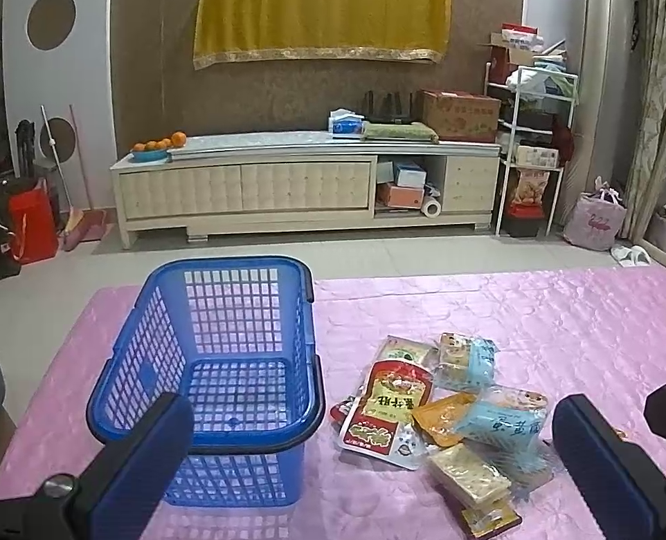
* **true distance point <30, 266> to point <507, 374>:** 2.01 meters.
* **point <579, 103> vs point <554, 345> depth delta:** 1.15 meters.
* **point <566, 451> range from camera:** 0.09 meters.
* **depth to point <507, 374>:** 0.49 meters.
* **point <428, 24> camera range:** 1.72 meters.
